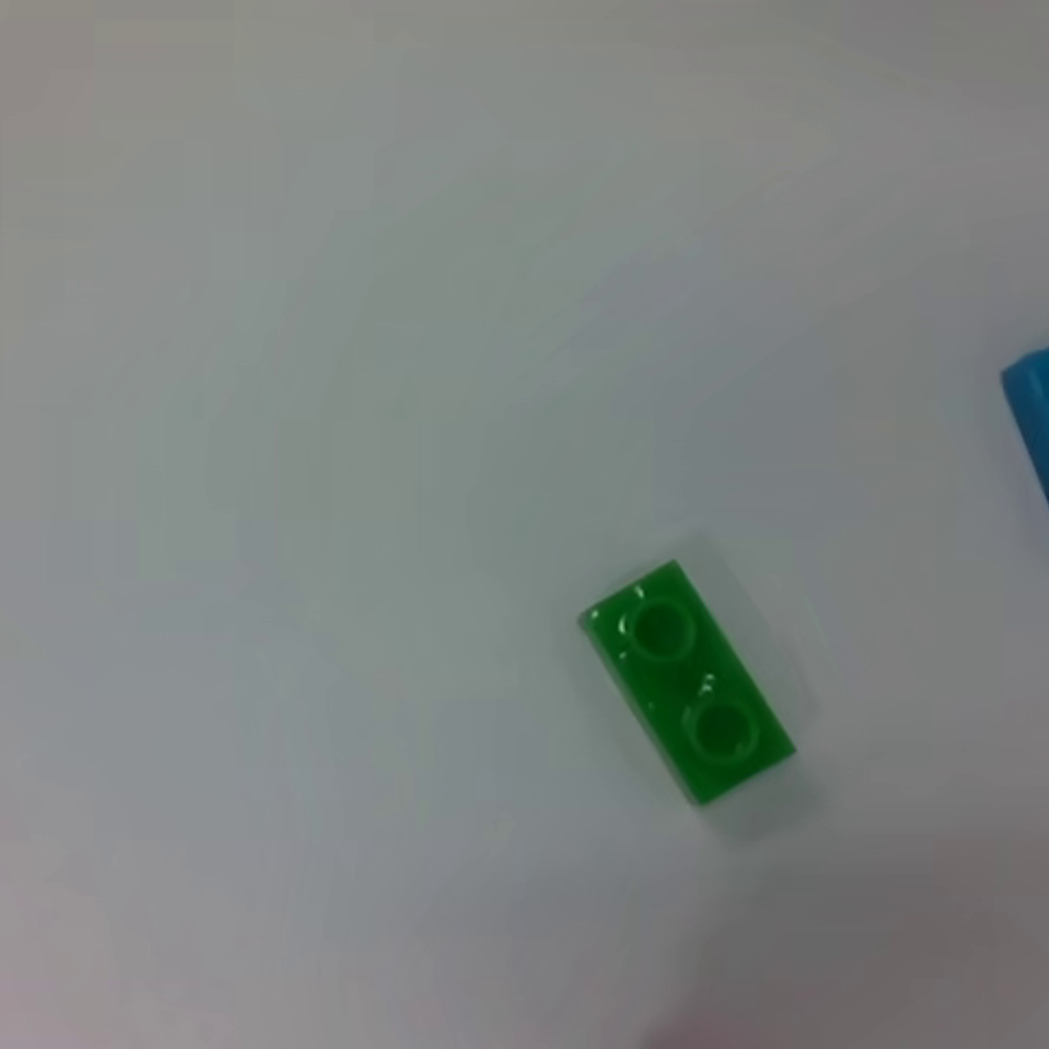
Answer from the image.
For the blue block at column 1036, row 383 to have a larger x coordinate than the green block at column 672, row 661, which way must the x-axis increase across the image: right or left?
Right
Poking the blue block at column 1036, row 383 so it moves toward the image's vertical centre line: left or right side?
Right
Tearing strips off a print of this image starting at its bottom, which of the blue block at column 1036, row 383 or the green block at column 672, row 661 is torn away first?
The green block
